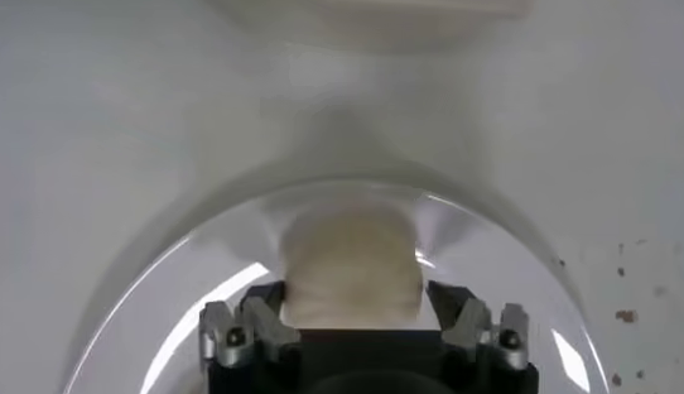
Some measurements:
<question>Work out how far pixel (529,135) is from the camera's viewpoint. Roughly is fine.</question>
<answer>Roughly 0.27 metres</answer>
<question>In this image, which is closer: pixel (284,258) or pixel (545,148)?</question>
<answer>Pixel (284,258)</answer>
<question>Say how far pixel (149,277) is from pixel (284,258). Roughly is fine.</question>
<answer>Roughly 0.07 metres</answer>
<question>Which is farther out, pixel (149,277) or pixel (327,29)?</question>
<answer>Pixel (327,29)</answer>
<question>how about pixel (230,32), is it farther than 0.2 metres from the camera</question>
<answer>Yes</answer>
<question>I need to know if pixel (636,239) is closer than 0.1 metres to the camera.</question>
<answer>No</answer>
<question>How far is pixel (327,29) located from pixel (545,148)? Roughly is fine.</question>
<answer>Roughly 0.16 metres</answer>
